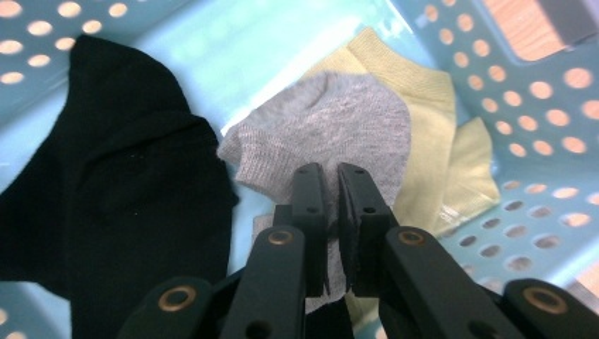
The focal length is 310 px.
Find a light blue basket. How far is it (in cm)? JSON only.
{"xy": [524, 134], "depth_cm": 16.0}
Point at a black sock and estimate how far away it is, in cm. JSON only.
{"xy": [120, 191], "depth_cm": 15.6}
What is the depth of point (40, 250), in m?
0.155
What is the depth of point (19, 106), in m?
0.161
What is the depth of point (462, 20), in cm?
15.2
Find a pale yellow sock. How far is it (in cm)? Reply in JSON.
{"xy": [440, 134], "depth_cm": 17.0}
